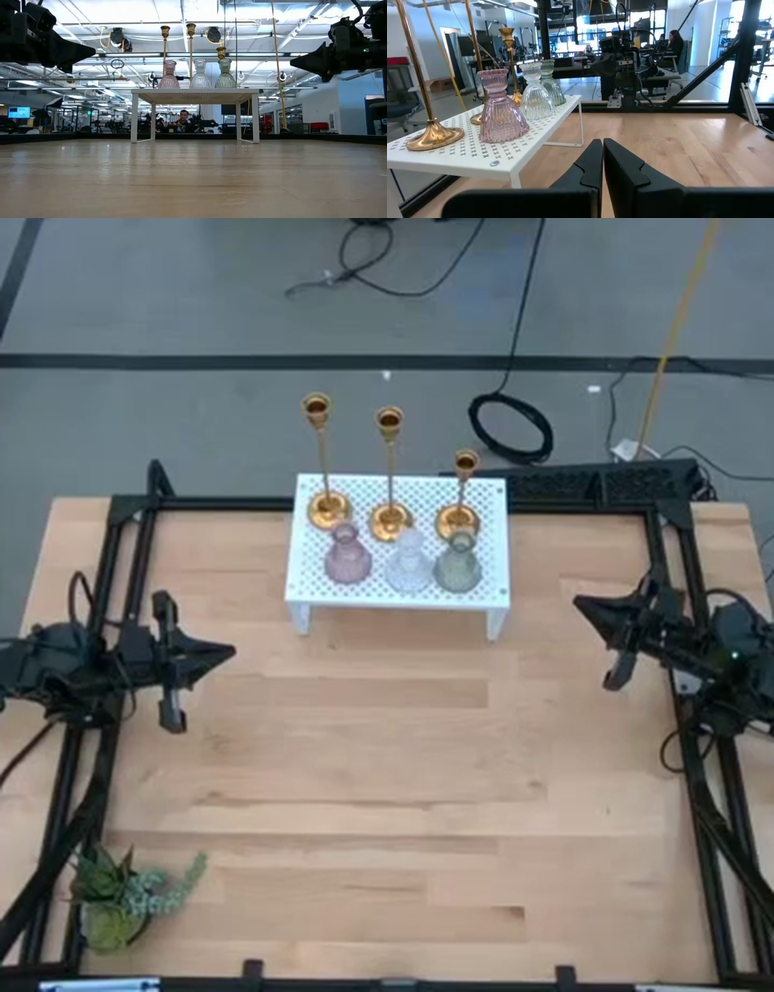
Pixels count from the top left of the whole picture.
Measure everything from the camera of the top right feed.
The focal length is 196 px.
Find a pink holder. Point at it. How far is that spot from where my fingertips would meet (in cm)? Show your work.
Where the fingertips would meet: pixel (600, 144), depth ~ 11.0 cm
Pink holder: pixel (500, 109), depth ~ 26.0 cm
Forward = object depth - fingertip depth = 26.0 - 11.0 = 15.0 cm
Right of the fingertips ~ -11.8 cm
Down from the fingertips ~ -2.1 cm
Total distance = sqrt(forward**2 + right**2 + down**2) = sqrt(15.0**2 + (-11.8)**2 + (-2.1)**2) = 19.2 cm
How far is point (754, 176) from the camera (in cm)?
36.3
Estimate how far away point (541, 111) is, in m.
0.35
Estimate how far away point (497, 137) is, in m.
0.25
